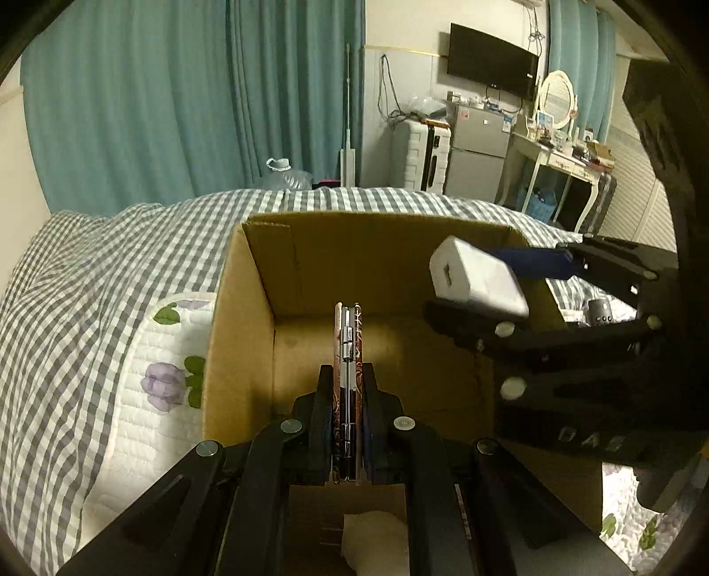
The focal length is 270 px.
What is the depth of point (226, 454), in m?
0.065
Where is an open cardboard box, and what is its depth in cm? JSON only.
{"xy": [248, 310], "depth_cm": 15.6}
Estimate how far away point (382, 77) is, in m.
1.339
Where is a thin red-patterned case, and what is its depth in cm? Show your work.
Position in the image: (348, 350)
Endpoints: (333, 392), (362, 392)
Size in the image = 362 − 333 = 29 px
Physical size ≈ 1.0 cm
Depth = focal length × physical size / size in the image = 270 × 1.0 / 29 = 9.3 cm
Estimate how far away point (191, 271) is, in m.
0.260
